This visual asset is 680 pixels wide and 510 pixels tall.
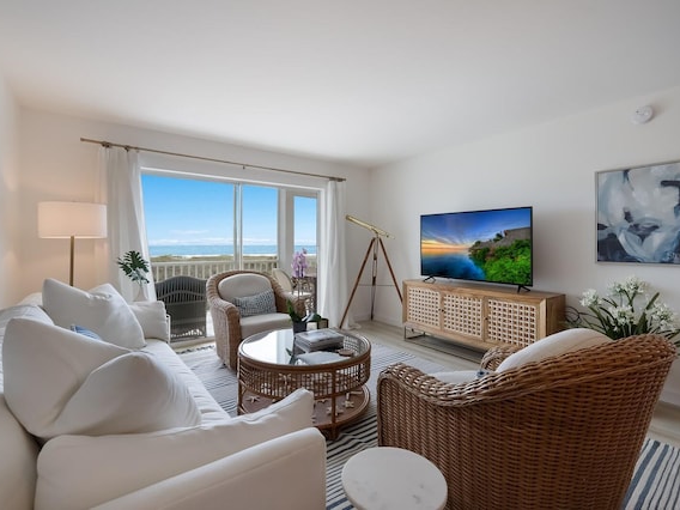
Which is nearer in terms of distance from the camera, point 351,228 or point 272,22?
point 272,22

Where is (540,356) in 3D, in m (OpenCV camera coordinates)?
(0.71, 0.36, 1.23)

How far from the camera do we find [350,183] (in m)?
5.09

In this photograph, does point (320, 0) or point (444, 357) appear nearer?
point (320, 0)

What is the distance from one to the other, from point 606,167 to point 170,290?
4.41m

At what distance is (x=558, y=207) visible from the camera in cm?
327

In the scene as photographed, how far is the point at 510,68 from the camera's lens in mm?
2331

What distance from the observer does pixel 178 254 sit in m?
4.13

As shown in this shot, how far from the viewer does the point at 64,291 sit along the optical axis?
1922 millimetres

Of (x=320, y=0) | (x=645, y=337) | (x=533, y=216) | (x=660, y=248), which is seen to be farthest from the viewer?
(x=533, y=216)

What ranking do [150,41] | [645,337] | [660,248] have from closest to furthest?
[645,337] < [150,41] < [660,248]

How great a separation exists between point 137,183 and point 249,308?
1661 millimetres

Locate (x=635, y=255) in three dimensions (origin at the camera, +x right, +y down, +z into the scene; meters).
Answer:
(2.33, 0.01, 2.78)

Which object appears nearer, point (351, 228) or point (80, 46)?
point (80, 46)

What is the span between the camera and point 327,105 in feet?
9.53

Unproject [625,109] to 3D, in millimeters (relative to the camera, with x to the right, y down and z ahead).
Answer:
(2302, -1176, 2840)

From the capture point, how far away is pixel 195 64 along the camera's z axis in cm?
222

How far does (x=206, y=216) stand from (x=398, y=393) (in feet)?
11.2

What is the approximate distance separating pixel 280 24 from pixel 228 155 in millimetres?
2317

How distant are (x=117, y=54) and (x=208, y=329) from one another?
3017 millimetres

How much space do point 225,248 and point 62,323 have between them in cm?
245

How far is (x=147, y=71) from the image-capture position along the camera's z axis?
2298mm

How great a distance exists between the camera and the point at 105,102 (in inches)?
110
